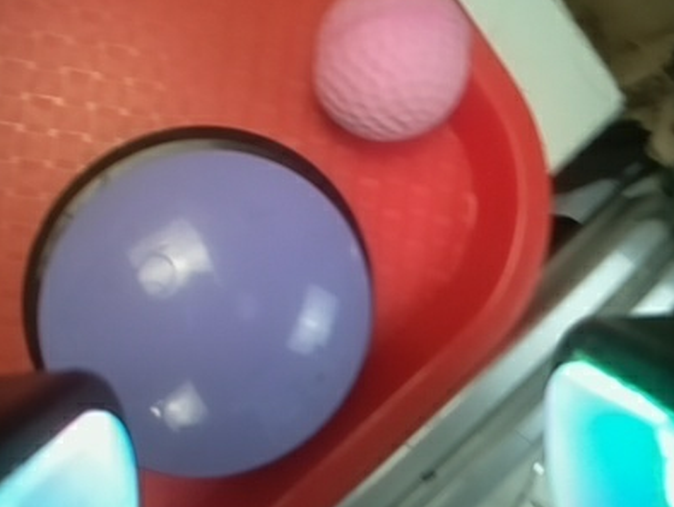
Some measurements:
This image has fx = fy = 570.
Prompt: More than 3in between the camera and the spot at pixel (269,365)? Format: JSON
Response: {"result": true}

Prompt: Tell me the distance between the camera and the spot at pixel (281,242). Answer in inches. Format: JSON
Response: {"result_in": 4.8}

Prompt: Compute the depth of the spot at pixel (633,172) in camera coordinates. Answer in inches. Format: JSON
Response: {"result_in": 7.1}

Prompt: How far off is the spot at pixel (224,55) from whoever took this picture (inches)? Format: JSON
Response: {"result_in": 6.2}

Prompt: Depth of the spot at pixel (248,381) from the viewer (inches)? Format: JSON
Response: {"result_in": 4.8}

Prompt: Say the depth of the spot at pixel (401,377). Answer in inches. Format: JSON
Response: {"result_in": 6.2}

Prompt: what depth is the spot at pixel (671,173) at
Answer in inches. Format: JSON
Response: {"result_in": 6.6}

